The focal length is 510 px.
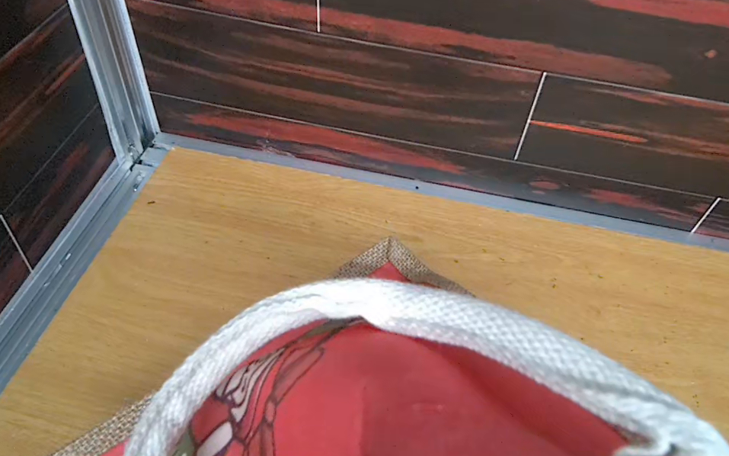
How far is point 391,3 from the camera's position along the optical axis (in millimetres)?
459

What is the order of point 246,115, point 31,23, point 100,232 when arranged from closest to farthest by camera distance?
1. point 31,23
2. point 100,232
3. point 246,115

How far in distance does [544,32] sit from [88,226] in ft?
1.621

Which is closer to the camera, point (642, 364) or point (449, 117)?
point (642, 364)

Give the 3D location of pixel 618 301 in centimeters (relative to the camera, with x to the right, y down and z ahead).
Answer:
(24.8, 6.6, 50.1)

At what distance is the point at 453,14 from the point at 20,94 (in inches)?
15.79

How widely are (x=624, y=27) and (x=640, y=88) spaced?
2.55 inches

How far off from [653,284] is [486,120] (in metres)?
0.227

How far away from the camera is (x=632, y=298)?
50.4 centimetres

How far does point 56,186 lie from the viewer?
0.539 metres

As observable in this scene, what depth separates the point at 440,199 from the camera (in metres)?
0.576

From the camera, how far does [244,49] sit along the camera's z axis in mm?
526

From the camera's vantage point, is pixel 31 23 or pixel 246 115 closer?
pixel 31 23

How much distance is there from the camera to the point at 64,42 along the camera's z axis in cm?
50.5

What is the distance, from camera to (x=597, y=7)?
42.7cm

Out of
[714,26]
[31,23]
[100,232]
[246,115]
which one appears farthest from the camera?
[246,115]

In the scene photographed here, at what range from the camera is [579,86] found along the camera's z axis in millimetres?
480

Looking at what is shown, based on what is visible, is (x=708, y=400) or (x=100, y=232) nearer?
(x=708, y=400)

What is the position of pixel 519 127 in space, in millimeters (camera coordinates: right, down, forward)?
(161, -97, 526)

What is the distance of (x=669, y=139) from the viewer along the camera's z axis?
19.77 inches

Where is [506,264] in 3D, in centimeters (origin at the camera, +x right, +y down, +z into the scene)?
(14.5, 3.4, 52.1)

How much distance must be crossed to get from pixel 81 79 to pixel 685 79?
1.963 ft

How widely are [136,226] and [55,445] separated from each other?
0.203 meters
